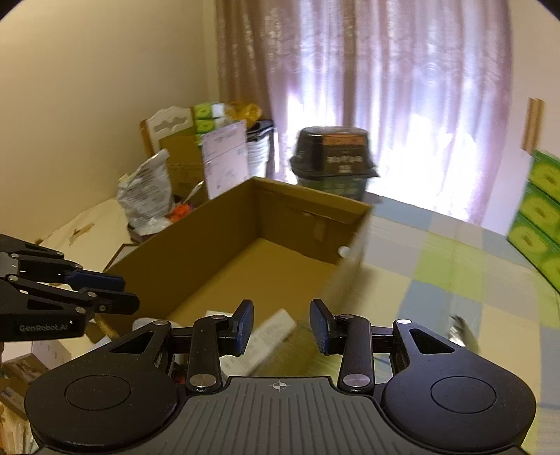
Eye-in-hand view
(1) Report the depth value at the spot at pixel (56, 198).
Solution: 1063 mm.
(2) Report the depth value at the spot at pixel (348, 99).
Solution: 1253 mm.
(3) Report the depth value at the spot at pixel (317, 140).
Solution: 507 mm.
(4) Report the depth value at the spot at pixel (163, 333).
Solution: 80 mm.
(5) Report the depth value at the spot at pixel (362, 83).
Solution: 1179 mm.
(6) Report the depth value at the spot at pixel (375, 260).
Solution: 450 mm.
